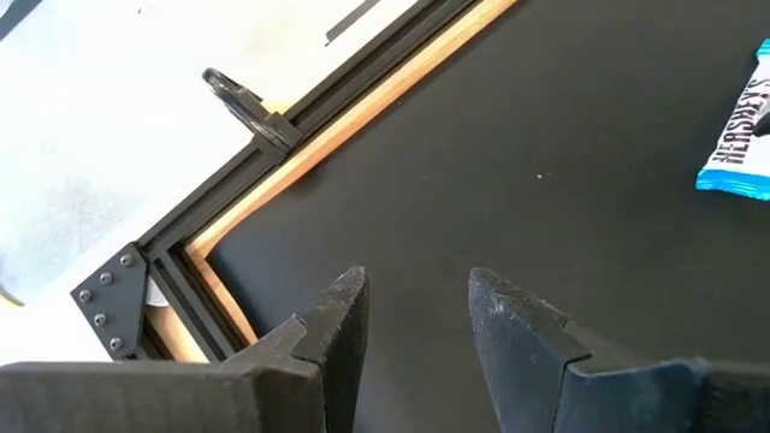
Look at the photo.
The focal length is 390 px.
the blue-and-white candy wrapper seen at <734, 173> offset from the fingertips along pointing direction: 4.7 in
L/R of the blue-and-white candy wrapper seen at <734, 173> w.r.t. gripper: Right
